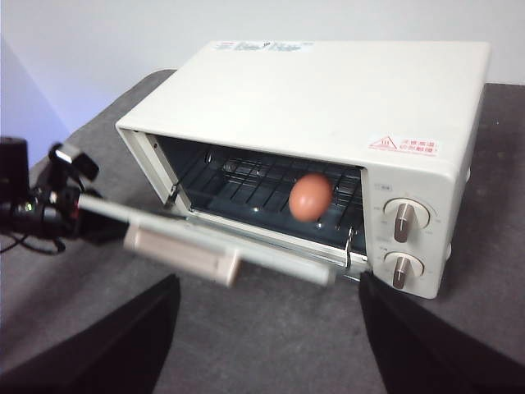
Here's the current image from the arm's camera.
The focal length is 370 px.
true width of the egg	46 millimeters
